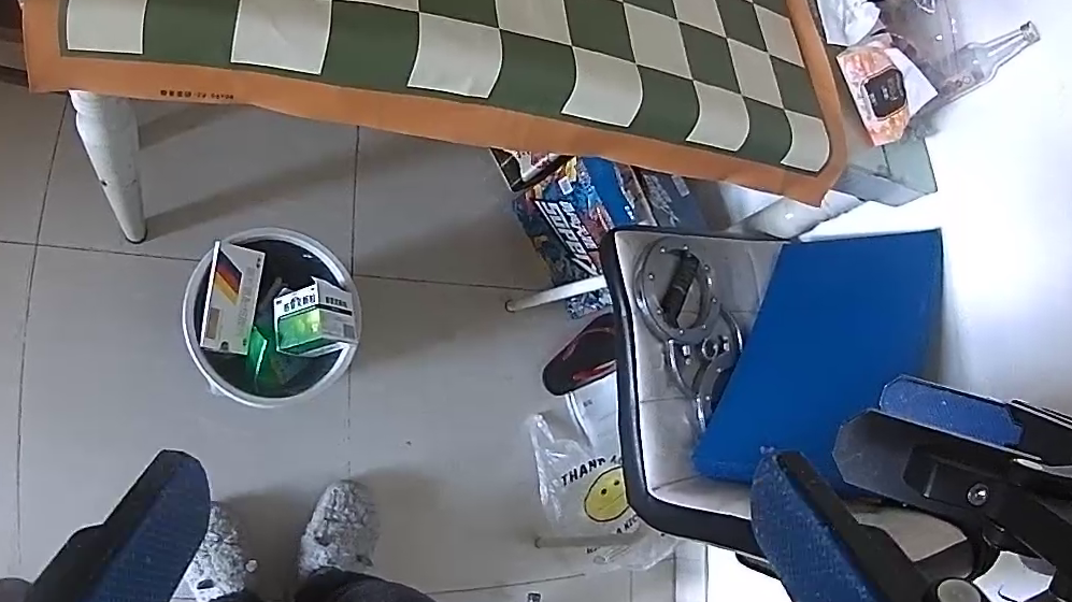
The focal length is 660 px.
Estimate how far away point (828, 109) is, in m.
0.76
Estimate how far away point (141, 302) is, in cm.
106.1
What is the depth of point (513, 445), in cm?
127.3
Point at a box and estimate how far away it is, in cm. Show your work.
Position in the image: (234, 267)
Edges: (222, 351), (239, 246)
Size in pixels = √((239 − 222)² + (351 − 246)²) = 106 px
Real size ≈ 14.9 cm
Depth = focal length × real size / size in pixels = 660 × 14.9 / 106 = 92.8 cm
